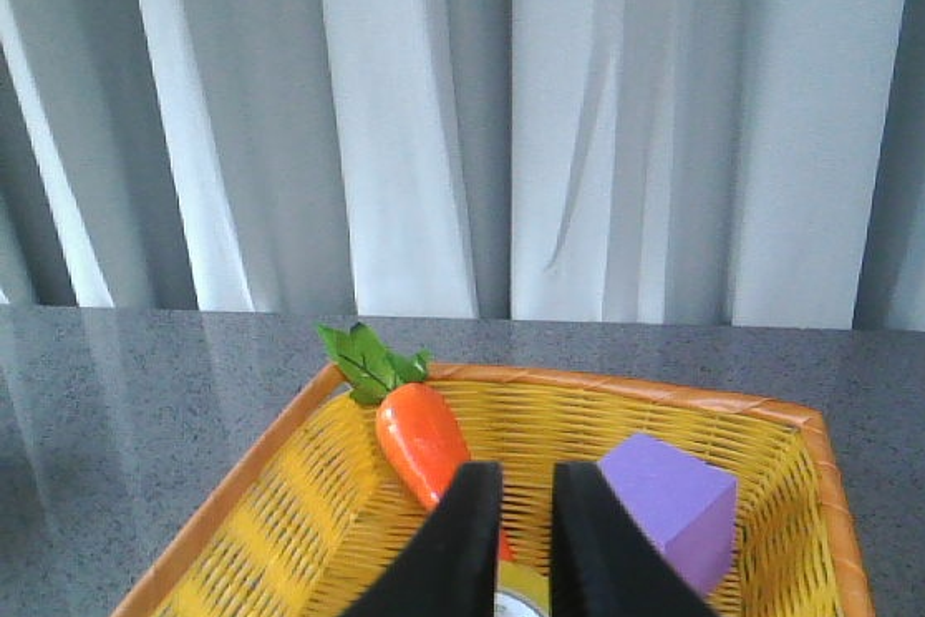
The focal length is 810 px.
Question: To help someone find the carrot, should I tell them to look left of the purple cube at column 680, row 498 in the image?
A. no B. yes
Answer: B

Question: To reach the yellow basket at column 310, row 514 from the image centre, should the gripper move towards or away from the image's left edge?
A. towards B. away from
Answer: A

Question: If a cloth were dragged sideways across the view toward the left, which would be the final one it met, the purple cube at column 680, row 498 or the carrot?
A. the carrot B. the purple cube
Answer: A

